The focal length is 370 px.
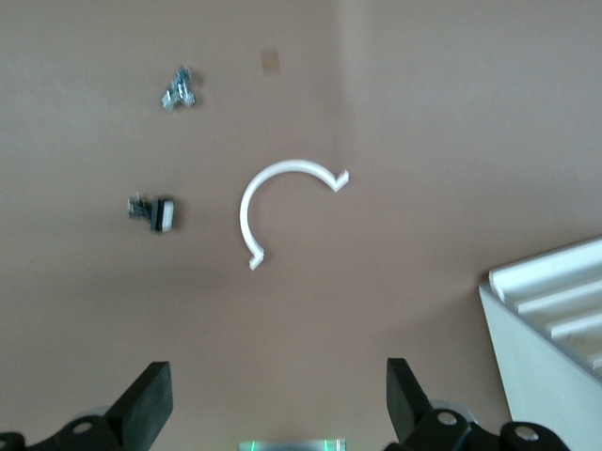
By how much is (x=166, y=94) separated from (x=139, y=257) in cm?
24.8

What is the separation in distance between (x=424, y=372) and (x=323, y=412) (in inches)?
7.42

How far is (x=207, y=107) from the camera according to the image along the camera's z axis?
20.26 inches

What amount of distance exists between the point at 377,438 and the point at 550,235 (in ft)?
1.477

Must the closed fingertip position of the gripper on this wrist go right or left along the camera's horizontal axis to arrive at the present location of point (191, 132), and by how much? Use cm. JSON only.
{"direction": "left", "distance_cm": 15.1}

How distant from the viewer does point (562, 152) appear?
1.755ft

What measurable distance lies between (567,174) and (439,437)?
1.935ft

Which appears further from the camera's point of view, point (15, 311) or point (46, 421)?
point (46, 421)

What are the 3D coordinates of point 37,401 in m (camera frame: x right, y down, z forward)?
(-0.455, 0.294, 0.618)

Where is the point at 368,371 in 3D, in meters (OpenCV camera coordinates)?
(0.109, 0.240, 0.614)

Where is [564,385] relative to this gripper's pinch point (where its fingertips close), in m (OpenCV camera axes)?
(0.301, 0.112, 0.239)

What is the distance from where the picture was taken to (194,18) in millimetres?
488

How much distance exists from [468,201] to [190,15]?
0.477 metres

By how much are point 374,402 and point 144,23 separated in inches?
26.95

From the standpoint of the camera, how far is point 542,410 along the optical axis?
489mm

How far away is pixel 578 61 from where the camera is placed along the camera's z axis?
507 mm

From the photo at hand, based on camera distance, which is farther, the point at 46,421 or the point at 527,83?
the point at 46,421

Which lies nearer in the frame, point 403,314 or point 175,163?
point 175,163

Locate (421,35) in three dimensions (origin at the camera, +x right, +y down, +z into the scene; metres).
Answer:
(0.162, -0.267, 0.497)

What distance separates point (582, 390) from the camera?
1.213ft

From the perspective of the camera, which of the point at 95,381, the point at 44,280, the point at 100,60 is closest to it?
the point at 100,60

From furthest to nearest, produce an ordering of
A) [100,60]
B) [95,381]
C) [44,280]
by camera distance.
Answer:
[95,381] → [44,280] → [100,60]

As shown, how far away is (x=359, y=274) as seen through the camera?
574 millimetres

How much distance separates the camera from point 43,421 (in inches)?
24.67

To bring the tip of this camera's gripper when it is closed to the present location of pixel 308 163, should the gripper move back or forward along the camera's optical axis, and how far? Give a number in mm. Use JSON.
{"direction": "forward", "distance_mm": 364}

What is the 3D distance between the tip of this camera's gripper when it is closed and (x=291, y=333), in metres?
0.444

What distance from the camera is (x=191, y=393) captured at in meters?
0.618
